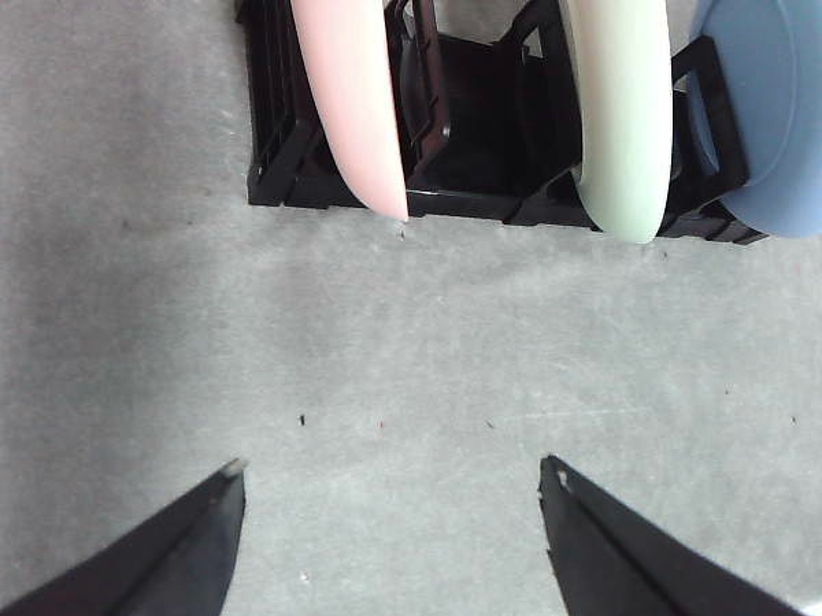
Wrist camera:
To face the rack @ (480, 137) head-on, the hand should translate 5 cm to the right and 5 cm up.
The camera is separated from the rack @ (480, 137) by 39 cm.
